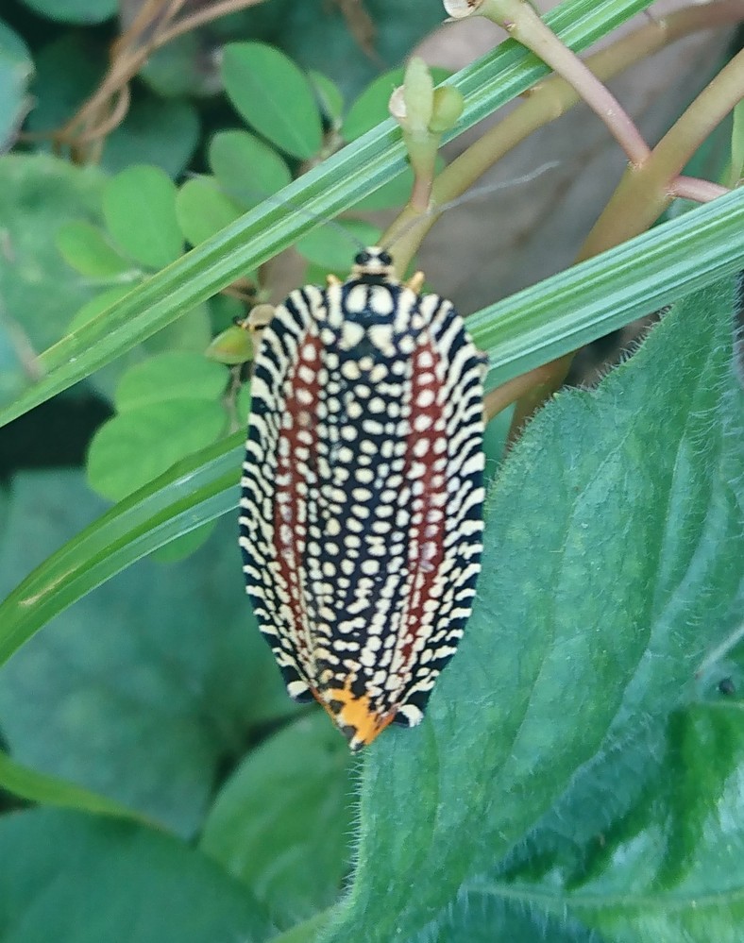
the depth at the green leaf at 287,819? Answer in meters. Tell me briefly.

The green leaf at 287,819 lies at roughly 0.095 m from the camera.

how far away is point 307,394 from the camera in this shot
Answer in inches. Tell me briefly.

Along the camera's viewing axis, point 307,394 is 2.4 in out.

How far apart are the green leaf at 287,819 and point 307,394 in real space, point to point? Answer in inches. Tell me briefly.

The direct distance between the green leaf at 287,819 and point 307,394 works out to 1.8 in.

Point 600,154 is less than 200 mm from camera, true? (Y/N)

Y

